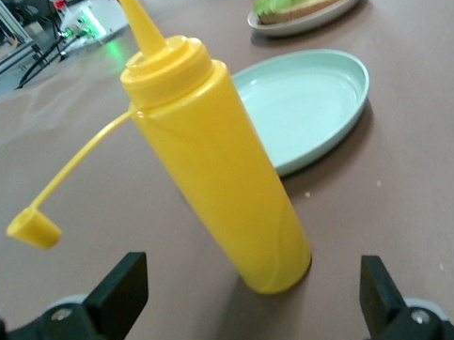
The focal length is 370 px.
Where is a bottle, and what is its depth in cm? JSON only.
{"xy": [192, 118], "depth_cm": 14.5}
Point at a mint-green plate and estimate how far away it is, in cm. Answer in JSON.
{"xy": [303, 98], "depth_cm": 37.6}
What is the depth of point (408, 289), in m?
0.191
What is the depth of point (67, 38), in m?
1.043
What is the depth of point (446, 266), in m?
0.193
